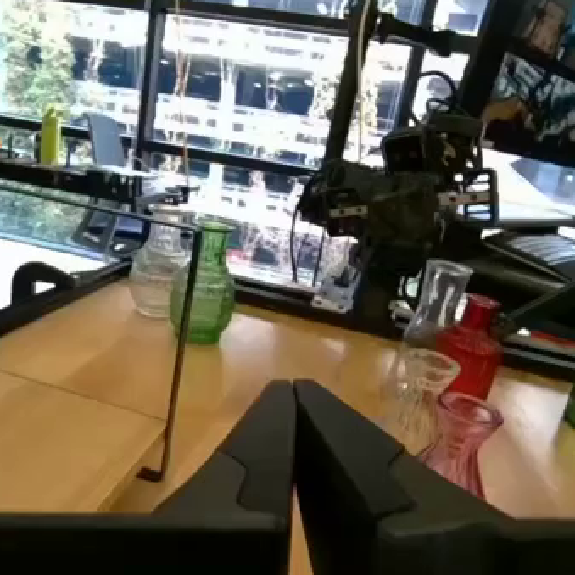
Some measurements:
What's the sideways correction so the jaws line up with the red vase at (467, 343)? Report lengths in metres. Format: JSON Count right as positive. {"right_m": 0.201}
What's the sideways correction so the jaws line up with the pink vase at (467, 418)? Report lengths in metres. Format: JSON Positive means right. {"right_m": 0.122}
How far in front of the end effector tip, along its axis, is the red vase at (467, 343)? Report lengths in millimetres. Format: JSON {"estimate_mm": 368}
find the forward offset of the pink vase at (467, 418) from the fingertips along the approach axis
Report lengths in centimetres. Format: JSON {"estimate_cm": 17.8}
